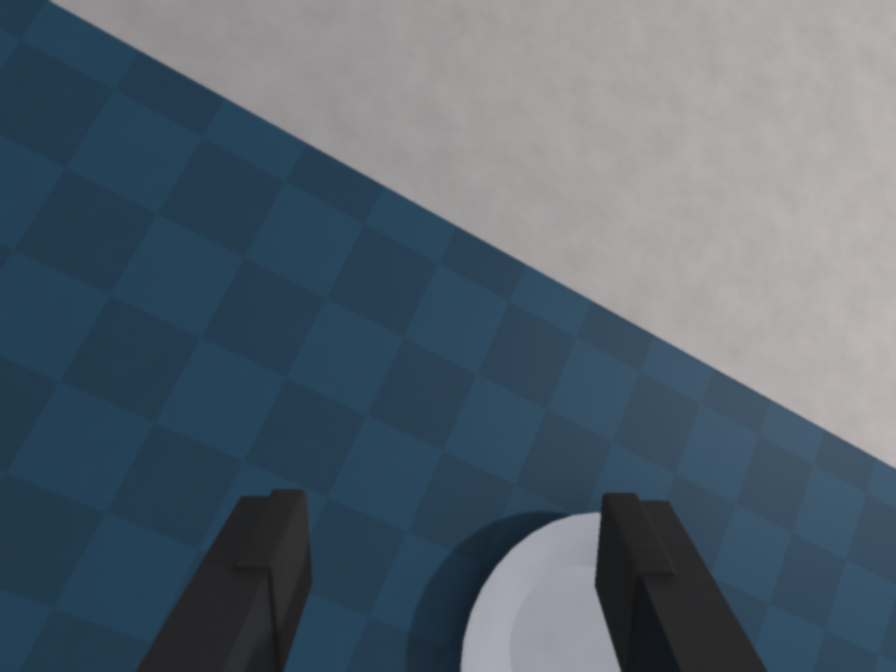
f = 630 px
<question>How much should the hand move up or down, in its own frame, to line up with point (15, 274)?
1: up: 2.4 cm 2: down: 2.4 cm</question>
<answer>1</answer>
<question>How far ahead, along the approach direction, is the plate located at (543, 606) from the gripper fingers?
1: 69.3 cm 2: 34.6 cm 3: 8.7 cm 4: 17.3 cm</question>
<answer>4</answer>
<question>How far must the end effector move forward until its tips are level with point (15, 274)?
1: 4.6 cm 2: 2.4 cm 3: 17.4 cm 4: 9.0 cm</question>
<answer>3</answer>
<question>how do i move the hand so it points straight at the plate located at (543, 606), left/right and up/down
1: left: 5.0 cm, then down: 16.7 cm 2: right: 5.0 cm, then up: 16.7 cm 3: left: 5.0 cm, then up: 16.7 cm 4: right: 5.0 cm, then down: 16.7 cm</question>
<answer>4</answer>
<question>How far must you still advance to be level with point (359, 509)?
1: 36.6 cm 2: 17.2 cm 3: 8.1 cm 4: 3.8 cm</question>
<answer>2</answer>
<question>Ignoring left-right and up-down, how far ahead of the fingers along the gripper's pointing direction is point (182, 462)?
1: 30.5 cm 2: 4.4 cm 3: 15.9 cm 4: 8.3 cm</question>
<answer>3</answer>
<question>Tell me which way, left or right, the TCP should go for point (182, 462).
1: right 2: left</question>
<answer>2</answer>
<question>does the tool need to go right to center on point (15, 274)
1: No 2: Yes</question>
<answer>1</answer>
